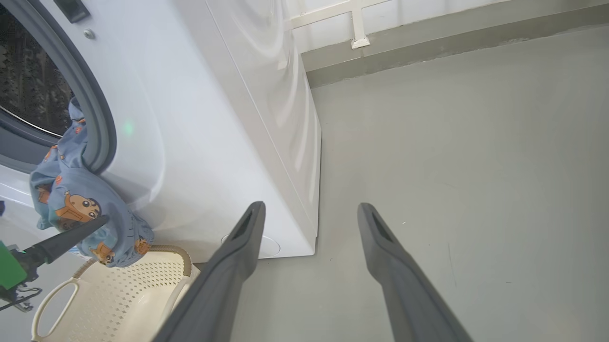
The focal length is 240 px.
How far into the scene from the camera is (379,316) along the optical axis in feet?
1.177

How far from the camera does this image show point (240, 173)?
28.5 cm

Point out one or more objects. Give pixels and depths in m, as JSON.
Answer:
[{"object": "basket", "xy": [118, 294], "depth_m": 0.479}, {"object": "washing machine", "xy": [214, 119], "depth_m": 0.231}, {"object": "clothes", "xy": [72, 199], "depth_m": 0.282}]

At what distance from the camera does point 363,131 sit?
0.643 meters

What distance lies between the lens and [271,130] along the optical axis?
0.307m

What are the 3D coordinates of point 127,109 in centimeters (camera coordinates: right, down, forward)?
(-18.5, -6.4, 24.0)

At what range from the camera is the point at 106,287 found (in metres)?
0.462

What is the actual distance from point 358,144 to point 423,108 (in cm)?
20.9

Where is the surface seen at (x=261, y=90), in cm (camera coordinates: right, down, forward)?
(-5.3, -10.0, 29.2)

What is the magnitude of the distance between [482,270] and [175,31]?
19.57 inches

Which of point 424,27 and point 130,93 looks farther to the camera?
point 424,27

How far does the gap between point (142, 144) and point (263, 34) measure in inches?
8.54

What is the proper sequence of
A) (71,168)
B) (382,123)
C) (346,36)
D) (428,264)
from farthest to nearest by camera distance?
(346,36), (382,123), (428,264), (71,168)

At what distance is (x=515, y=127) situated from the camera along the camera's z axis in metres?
0.503

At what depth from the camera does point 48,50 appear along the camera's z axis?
0.652 ft

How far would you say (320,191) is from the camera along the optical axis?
554 millimetres

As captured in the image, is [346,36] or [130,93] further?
[346,36]

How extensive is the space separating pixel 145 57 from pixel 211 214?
0.747ft
